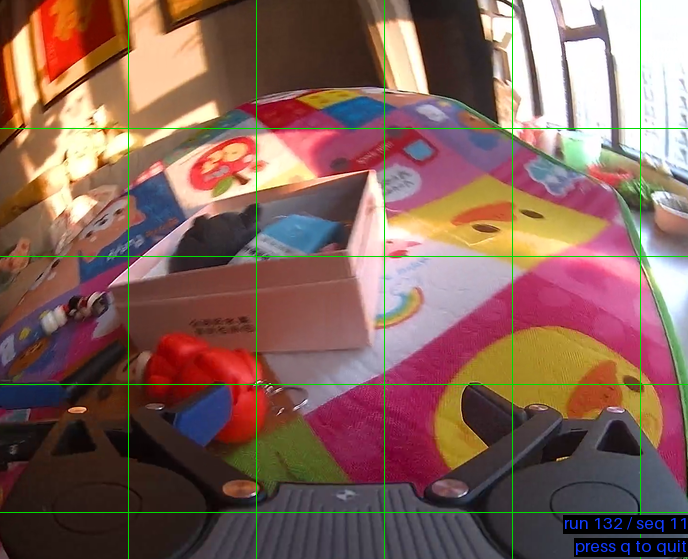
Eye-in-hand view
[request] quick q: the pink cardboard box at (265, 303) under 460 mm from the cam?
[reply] yep
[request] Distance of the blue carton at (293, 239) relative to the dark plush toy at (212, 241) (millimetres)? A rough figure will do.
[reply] about 73 mm
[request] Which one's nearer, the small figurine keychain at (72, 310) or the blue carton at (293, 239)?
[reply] the blue carton
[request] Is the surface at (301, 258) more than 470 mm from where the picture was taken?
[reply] nope
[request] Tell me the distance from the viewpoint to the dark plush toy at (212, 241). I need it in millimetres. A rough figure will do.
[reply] about 288 mm
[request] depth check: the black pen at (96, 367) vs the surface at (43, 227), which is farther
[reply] the surface at (43, 227)
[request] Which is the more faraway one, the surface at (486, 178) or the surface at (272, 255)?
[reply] the surface at (486, 178)
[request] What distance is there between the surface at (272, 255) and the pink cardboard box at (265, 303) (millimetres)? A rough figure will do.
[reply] about 62 mm
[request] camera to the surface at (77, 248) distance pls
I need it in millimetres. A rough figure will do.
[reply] about 465 mm
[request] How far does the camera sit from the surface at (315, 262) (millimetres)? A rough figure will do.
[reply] about 197 mm
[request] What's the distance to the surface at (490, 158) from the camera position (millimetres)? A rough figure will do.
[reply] about 485 mm
